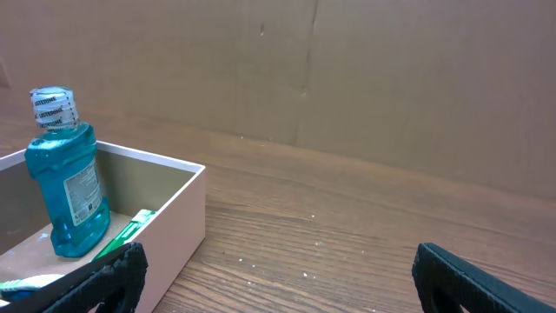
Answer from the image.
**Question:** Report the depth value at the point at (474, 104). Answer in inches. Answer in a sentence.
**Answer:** The point at (474, 104) is at a depth of 20.3 inches.

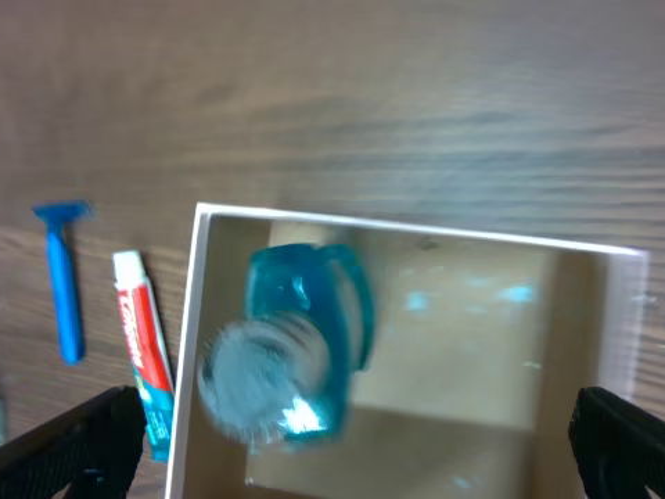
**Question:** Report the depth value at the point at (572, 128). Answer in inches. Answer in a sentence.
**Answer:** The point at (572, 128) is at a depth of 10.7 inches.

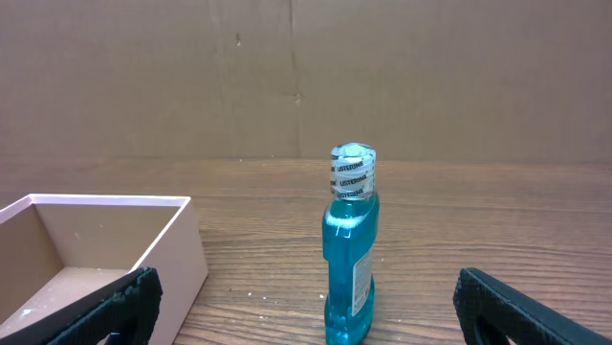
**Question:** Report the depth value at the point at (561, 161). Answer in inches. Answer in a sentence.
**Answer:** The point at (561, 161) is at a depth of 22.4 inches.

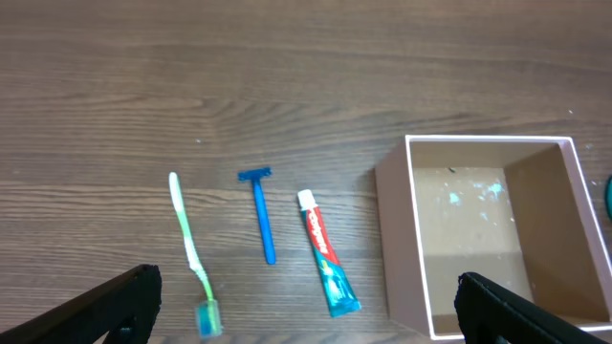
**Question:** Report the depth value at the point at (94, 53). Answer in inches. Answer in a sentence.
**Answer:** The point at (94, 53) is at a depth of 16.4 inches.

